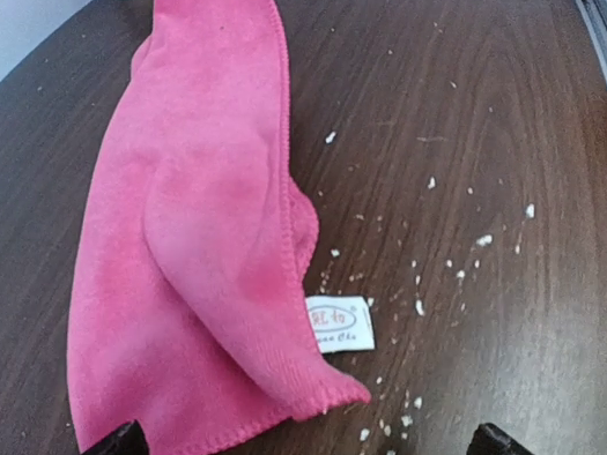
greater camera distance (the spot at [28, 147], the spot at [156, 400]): The spot at [28, 147].
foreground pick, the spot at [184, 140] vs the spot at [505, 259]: The spot at [505, 259].
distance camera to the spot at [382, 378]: 14.4 centimetres.
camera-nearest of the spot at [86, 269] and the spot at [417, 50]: The spot at [86, 269].
